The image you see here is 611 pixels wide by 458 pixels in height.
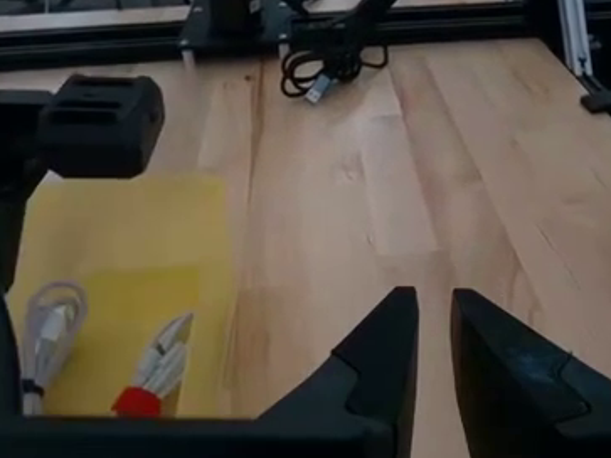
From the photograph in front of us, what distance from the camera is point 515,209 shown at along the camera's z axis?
0.399 m

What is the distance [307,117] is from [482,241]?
9.07 inches

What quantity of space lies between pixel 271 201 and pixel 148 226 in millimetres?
102

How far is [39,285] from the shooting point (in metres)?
0.379

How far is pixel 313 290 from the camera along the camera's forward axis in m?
0.358

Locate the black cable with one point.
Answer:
(322, 71)

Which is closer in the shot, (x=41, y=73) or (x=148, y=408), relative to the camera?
(x=148, y=408)

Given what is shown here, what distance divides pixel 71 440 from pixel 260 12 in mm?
688

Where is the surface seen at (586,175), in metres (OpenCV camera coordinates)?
(0.233, -0.044, 0.422)

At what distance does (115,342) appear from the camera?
1.118 feet

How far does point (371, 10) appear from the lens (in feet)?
2.083

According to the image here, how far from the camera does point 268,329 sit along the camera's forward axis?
33.7 cm

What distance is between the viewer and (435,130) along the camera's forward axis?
0.498m

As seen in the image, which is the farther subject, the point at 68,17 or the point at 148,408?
the point at 68,17

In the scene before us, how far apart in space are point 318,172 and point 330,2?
38.6 centimetres

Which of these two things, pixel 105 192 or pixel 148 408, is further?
pixel 105 192

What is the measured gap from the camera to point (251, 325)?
0.341 metres

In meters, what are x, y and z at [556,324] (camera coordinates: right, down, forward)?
(0.153, 0.059, 0.315)
